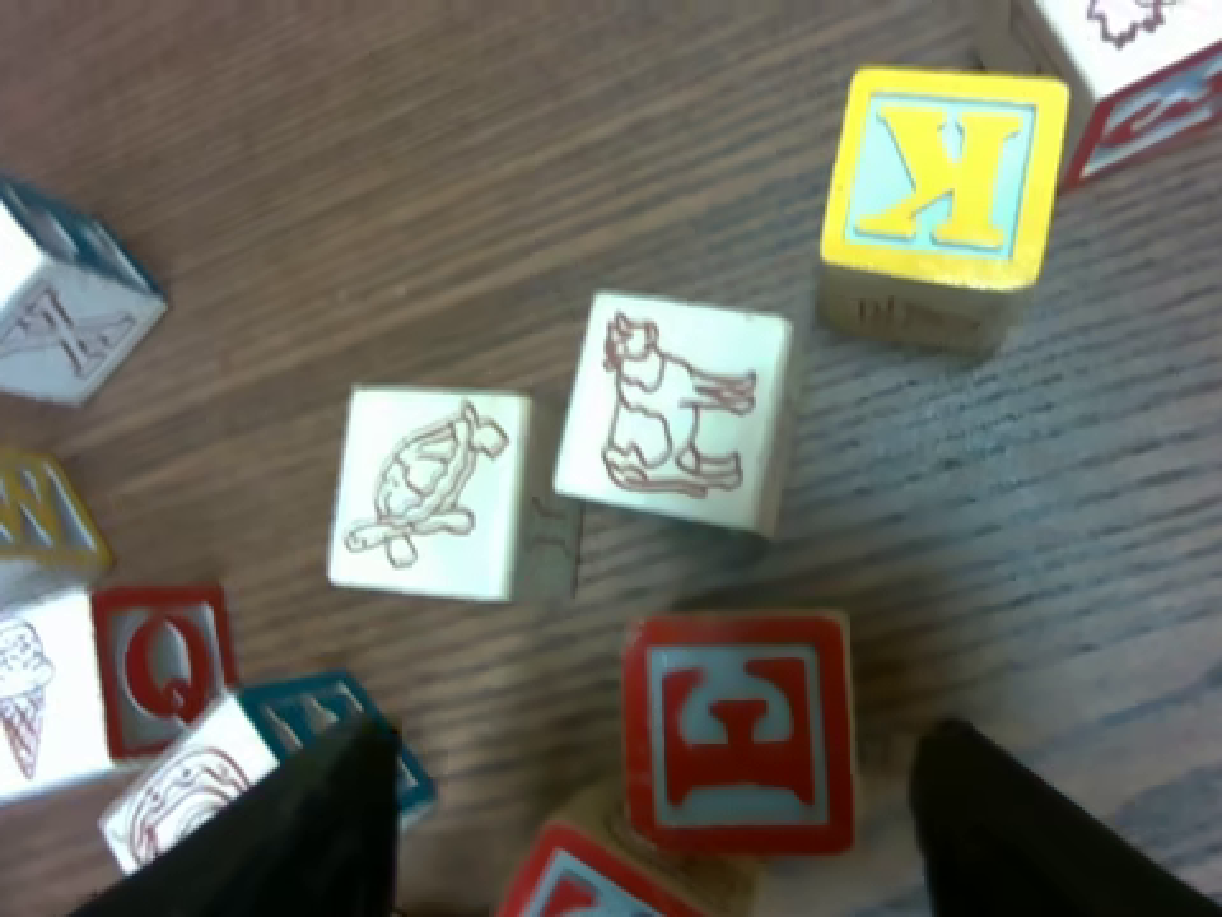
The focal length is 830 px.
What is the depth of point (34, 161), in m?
0.188
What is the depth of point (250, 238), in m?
0.172
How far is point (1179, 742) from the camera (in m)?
0.122
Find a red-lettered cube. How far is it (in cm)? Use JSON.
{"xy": [594, 869], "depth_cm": 10.8}
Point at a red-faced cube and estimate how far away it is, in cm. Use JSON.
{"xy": [734, 678], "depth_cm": 10.7}
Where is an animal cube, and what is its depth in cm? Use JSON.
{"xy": [21, 301], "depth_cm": 14.7}
